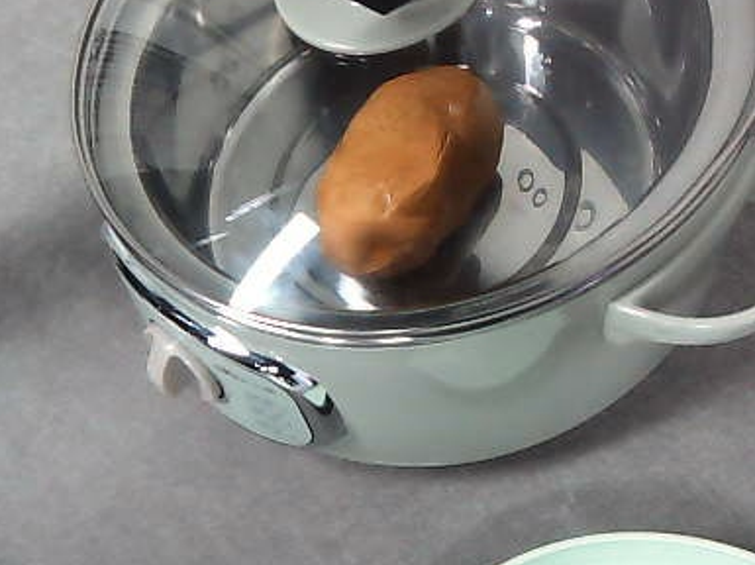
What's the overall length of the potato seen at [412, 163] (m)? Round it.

0.09

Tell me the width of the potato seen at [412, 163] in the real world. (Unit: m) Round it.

0.06

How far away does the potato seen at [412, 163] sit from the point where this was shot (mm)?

330

